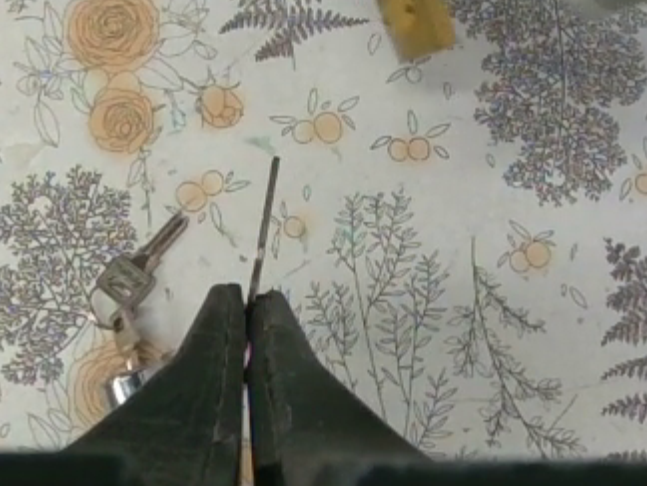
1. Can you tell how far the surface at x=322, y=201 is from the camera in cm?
Somewhere near 33.9 cm.
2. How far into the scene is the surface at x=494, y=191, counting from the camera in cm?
Estimated at 34.4 cm.
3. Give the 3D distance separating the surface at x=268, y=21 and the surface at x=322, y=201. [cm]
It comes to 8.0 cm.
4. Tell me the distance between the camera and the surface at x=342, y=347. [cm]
Around 32.8 cm.
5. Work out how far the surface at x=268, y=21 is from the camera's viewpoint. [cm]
Maybe 35.4 cm.
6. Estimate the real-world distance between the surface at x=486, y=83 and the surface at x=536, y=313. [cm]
Around 9.4 cm, point to point.
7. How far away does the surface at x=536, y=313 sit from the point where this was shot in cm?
33.5 cm or so.
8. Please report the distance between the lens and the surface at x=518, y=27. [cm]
It's roughly 35.9 cm from the lens.
